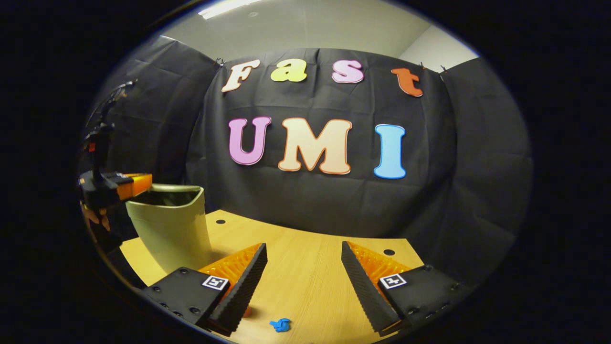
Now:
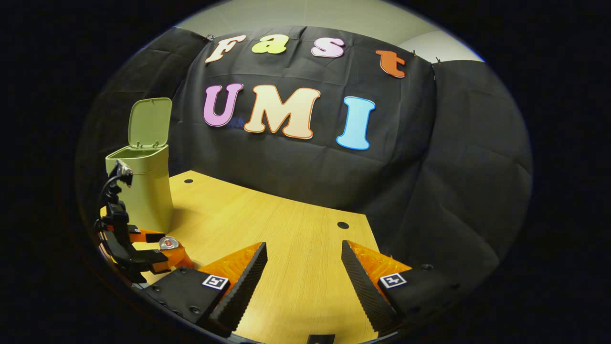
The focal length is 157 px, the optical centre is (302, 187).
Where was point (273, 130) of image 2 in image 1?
[309, 167]
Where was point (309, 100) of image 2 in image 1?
[342, 133]
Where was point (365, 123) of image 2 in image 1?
[399, 151]
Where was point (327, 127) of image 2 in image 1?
[363, 159]
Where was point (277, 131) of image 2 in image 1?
[314, 168]
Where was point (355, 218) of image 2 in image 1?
[399, 243]
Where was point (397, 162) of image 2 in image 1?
[431, 184]
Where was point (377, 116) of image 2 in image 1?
[408, 141]
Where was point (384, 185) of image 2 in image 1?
[421, 208]
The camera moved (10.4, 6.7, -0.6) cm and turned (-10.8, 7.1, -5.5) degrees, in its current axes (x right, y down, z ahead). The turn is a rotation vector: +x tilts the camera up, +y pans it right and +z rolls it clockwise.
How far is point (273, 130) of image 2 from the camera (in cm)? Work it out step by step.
In image 1: (309, 167)
Lens distortion: too large to triangulate
Depth ~ 70.9 cm
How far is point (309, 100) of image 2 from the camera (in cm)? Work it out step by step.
In image 1: (342, 133)
Lens distortion: too large to triangulate
Depth ~ 64.2 cm
